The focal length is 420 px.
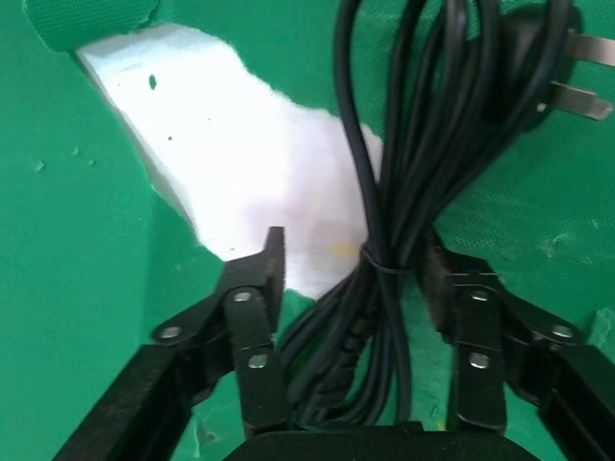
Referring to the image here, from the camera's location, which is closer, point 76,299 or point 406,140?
point 406,140

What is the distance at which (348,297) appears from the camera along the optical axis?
16.0cm

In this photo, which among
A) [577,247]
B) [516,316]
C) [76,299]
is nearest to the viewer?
[516,316]

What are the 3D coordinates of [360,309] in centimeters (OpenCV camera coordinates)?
(2.1, 3.0, 16.0)

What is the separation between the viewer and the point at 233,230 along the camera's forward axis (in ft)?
0.609

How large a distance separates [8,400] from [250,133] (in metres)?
0.230

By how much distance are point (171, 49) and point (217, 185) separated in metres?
0.056

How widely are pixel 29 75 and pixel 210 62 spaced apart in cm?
8.7

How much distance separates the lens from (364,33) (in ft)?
0.484

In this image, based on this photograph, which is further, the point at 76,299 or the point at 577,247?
the point at 76,299

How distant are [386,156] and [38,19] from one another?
0.142 m

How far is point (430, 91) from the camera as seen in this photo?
0.135 meters

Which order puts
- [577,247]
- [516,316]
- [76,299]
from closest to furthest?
[516,316]
[577,247]
[76,299]

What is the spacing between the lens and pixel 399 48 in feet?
0.445

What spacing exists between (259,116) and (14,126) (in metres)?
0.119

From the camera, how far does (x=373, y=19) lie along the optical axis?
0.477ft

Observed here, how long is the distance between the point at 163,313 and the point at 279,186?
9.1 centimetres

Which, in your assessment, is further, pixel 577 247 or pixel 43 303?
pixel 43 303

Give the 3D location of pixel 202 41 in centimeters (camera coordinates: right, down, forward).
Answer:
(-4.0, -7.3, 16.3)

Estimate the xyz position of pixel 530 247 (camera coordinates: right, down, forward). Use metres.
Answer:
(0.086, 0.006, 0.156)

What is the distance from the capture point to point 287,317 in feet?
0.625

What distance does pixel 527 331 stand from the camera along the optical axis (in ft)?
0.354

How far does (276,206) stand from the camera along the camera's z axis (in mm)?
177
